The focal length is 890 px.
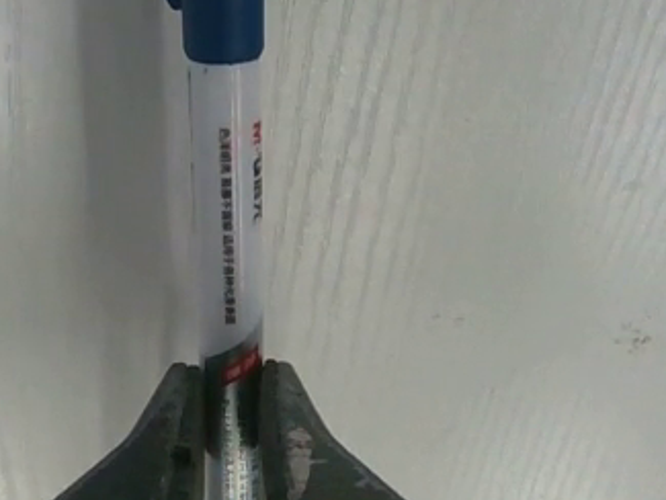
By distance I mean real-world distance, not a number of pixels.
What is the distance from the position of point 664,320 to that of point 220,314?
3.73 inches

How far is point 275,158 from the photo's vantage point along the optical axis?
148 millimetres

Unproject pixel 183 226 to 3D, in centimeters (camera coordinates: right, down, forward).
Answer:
(-2.6, -0.4, 15.0)

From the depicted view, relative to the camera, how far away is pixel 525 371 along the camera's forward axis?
0.18m

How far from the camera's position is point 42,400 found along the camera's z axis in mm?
160

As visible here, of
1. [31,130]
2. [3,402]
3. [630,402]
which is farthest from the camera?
[630,402]

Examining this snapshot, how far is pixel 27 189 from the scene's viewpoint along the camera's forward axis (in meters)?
0.14

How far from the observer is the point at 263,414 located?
12.0 centimetres

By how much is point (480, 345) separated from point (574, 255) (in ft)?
0.08

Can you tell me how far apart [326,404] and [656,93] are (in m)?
0.08

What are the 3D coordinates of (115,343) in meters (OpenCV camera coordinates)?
(-0.040, 0.017, 0.158)

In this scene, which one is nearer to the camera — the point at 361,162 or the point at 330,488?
the point at 330,488

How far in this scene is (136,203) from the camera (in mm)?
146

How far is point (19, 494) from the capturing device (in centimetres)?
16.9

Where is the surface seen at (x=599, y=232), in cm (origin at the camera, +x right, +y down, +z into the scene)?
(4.9, -0.3, 17.0)

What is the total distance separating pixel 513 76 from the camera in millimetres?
151

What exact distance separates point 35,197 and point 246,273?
0.04m

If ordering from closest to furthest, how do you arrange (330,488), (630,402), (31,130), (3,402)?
(330,488)
(31,130)
(3,402)
(630,402)

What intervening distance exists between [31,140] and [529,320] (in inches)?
3.90

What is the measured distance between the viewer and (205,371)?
0.468ft

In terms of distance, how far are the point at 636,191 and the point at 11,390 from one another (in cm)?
12.0

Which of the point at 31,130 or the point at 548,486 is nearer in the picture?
the point at 31,130

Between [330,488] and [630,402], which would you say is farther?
[630,402]
